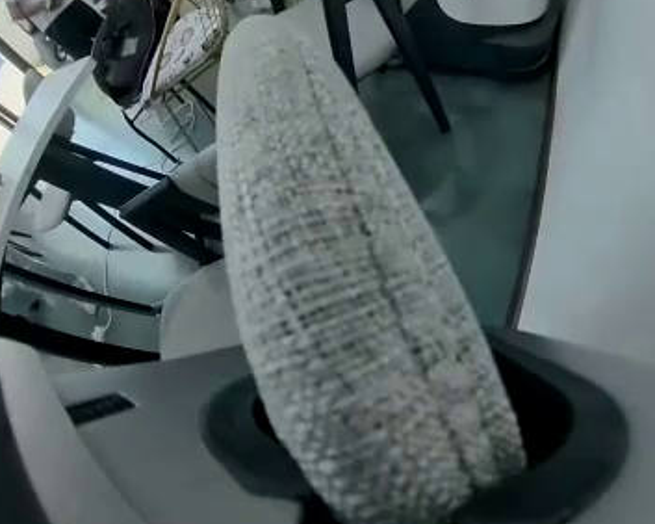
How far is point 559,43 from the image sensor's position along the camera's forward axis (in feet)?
1.808

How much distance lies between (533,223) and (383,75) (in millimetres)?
835

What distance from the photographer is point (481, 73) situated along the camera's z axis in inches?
29.61

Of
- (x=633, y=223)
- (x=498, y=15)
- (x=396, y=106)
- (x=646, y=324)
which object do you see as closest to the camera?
(x=646, y=324)

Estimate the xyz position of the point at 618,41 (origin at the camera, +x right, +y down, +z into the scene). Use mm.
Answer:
(419, -313, 175)

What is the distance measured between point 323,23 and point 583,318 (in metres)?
0.836

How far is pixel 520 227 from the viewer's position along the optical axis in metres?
0.677

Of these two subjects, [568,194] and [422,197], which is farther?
[422,197]

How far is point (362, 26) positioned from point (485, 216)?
24.95 inches

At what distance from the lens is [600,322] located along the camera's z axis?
0.752ft

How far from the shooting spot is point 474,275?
73.3cm

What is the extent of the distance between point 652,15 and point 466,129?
72.8 centimetres

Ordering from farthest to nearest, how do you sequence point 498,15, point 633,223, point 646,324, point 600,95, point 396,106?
point 396,106
point 498,15
point 600,95
point 633,223
point 646,324

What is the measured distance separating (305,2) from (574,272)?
3.151 ft

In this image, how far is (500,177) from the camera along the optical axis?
72.1 centimetres

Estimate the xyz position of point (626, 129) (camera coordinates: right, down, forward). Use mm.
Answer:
(366, -148, 189)

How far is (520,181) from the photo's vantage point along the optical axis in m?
0.690

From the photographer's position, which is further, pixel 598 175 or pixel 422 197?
pixel 422 197

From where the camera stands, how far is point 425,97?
2.082ft

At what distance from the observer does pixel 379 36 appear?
487 millimetres

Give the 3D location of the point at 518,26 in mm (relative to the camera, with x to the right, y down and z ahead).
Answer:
(568, -736, 532)

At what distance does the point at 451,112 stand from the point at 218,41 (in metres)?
0.801

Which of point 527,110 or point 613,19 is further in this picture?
point 527,110
